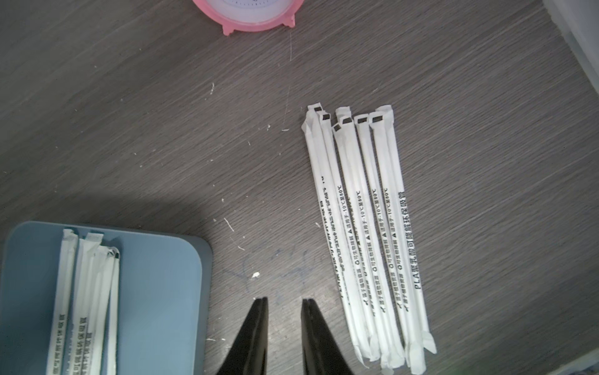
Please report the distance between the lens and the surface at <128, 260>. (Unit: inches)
8.8
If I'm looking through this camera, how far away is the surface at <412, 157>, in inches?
8.2
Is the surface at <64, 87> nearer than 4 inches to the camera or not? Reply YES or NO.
NO
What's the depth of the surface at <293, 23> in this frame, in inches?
8.4
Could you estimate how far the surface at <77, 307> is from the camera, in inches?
8.6
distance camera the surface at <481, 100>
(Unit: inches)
8.0
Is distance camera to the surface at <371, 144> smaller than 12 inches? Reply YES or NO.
YES
